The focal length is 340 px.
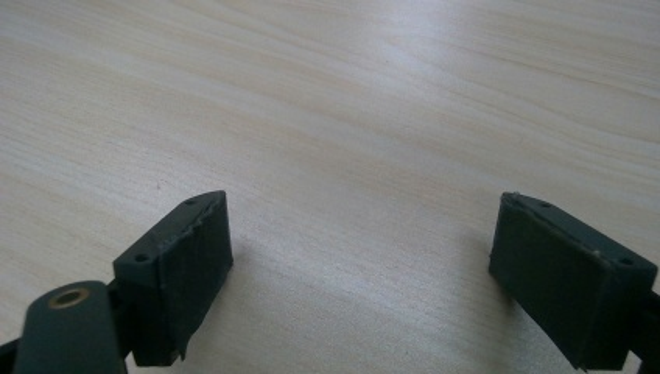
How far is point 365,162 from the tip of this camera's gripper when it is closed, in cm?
2.0

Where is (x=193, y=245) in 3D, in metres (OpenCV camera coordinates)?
(-0.028, 0.012, 0.071)

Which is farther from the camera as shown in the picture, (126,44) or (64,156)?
(126,44)

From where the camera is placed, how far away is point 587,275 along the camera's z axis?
0.199 feet

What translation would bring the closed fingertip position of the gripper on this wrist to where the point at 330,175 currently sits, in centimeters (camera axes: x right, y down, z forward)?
(-0.8, -1.1, 1.0)

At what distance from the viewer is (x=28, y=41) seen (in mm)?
160

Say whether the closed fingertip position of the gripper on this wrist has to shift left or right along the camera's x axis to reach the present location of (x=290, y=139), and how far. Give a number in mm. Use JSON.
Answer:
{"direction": "left", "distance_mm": 24}

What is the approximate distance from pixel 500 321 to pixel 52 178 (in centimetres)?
16.0

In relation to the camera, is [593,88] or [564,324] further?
[593,88]

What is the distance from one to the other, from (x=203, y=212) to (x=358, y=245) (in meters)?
0.052

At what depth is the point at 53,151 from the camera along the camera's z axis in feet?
0.423

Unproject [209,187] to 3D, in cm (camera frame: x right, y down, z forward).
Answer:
(-4.3, 0.0, 12.1)

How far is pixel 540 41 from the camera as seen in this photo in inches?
6.13

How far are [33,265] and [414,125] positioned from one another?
140 mm

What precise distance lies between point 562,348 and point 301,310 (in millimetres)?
65

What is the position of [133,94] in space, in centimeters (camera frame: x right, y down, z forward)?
(-8.3, -3.9, 14.3)

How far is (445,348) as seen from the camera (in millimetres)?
96

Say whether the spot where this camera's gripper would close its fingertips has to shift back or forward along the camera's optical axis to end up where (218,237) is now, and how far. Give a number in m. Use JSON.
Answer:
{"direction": "back", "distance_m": 0.030}

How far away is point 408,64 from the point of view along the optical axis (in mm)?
149

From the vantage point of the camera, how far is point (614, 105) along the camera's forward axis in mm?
137

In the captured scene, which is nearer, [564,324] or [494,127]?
[564,324]

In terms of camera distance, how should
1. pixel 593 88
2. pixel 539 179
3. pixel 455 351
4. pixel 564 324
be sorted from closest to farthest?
pixel 564 324, pixel 455 351, pixel 539 179, pixel 593 88

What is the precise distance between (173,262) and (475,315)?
0.085 m

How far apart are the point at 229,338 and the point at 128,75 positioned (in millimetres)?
122

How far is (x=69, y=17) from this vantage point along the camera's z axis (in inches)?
6.62

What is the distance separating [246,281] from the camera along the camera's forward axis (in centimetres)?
10.5

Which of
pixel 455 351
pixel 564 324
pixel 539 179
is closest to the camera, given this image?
pixel 564 324
